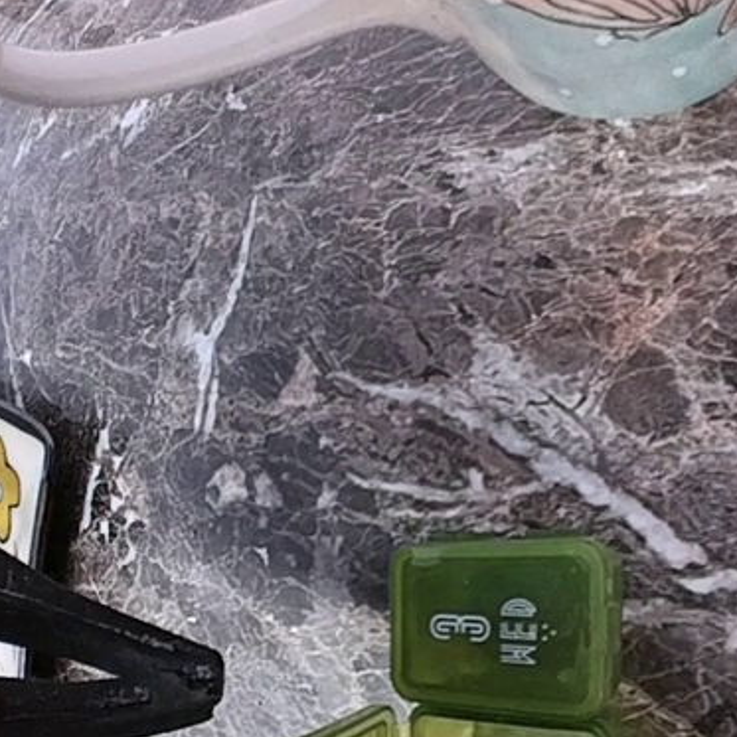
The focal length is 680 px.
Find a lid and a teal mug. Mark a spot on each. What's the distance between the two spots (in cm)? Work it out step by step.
Lid: at (506, 623), depth: about 10.5 cm
Teal mug: at (593, 56), depth: about 9.9 cm
Difference in the image plane: about 9.8 cm
Depth difference = 10.5 - 9.9 = 0.6 cm
Total distance = sqrt(difference in the image plane^2 + depth difference^2) = sqrt(9.8^2 + 0.6^2) = 9.8 cm
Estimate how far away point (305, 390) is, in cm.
16.7
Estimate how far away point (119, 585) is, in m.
0.210
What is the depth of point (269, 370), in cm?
17.5
